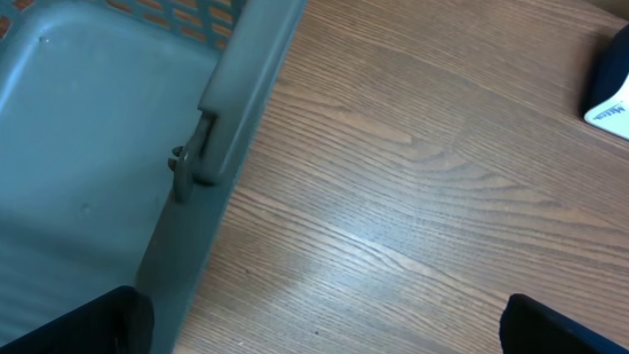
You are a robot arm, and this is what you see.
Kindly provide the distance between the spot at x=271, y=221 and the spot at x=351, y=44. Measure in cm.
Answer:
21.4 centimetres.
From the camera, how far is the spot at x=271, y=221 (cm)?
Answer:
37.7 centimetres.
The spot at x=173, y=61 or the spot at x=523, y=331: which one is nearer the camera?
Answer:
The spot at x=523, y=331.
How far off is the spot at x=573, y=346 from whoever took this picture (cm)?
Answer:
6.8 centimetres.
